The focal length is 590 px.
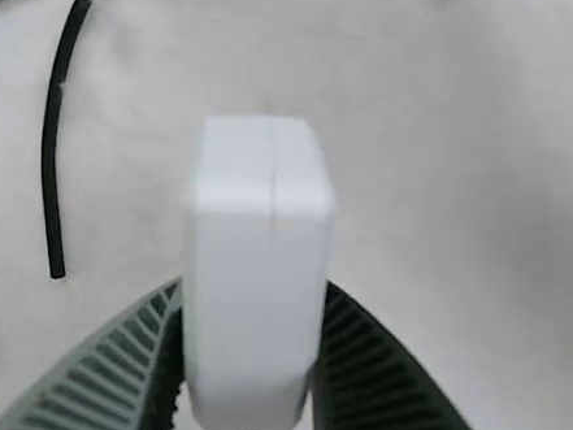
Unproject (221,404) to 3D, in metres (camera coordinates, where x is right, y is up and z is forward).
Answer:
(-0.012, -0.034, 0.107)

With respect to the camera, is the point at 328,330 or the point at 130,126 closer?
the point at 328,330

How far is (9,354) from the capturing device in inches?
6.74

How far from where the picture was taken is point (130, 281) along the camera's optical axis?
163 millimetres

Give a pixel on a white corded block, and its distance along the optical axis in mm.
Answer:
[255,229], 88 mm

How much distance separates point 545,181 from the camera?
154mm

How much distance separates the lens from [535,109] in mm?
149

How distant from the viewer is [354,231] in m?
0.158

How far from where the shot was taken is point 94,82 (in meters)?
0.149

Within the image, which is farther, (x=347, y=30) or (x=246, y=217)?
(x=347, y=30)

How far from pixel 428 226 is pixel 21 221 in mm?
110

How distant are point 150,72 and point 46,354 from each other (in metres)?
0.088

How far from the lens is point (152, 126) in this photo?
15.2 cm

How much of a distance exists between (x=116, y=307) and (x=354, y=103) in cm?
8.6

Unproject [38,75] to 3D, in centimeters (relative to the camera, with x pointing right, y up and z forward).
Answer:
(-6.5, 3.7, 14.9)

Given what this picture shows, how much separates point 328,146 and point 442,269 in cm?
4.4

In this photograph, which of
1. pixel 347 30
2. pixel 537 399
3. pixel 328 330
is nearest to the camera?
pixel 328 330

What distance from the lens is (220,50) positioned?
14.6 centimetres
